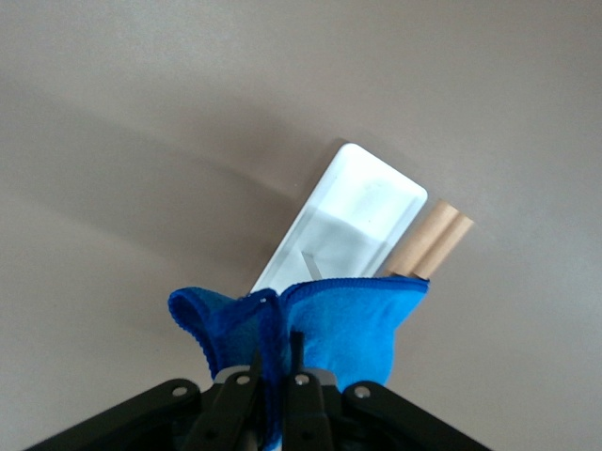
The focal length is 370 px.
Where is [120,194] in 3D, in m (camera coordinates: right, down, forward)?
(-0.162, -0.031, 0.321)

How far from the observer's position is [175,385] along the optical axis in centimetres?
11.1

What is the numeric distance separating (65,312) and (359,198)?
1.007 feet

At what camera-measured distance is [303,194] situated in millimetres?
357

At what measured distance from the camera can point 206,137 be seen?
0.32 meters

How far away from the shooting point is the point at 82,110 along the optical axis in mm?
291

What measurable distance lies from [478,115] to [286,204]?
0.21 metres

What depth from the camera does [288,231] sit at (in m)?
0.37

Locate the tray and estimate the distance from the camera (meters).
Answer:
[363,201], 0.365 meters

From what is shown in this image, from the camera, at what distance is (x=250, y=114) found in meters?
0.32

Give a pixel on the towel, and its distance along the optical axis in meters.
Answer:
[357,318], 0.180 meters

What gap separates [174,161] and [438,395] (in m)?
0.46

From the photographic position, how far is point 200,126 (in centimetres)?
31.4

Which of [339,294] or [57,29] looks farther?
[57,29]

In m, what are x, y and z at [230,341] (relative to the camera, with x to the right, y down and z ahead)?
(-0.028, 0.043, 0.139)

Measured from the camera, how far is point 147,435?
98 mm

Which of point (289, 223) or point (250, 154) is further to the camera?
point (289, 223)

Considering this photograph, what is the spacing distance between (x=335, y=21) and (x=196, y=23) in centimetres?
11.4
